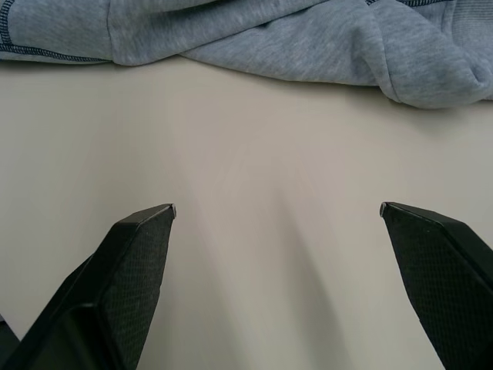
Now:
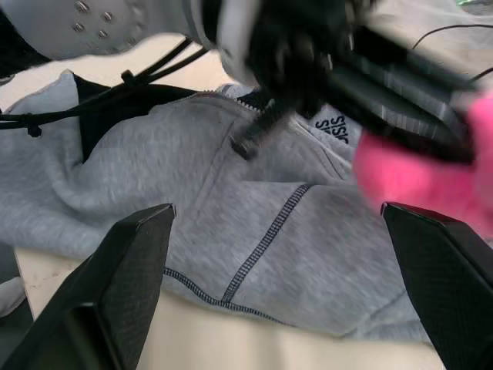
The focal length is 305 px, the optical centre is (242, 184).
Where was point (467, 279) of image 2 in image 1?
on the gripper
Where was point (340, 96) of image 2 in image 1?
out of view
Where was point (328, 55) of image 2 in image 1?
out of view
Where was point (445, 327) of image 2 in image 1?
on the gripper
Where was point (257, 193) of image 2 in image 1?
out of view
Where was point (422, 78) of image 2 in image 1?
out of view
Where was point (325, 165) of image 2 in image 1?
out of view
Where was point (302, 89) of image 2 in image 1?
out of view
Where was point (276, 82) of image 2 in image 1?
out of view
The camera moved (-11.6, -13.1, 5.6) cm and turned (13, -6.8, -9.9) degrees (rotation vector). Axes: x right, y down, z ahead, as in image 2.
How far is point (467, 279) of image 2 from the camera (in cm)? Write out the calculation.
Same point in image 1: it moves with the camera, so can't triangulate
Depth by eye ~ 6.2 cm
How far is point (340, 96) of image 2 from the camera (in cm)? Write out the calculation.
Same point in image 1: out of view, so can't triangulate
Depth by eye ~ 11.3 cm
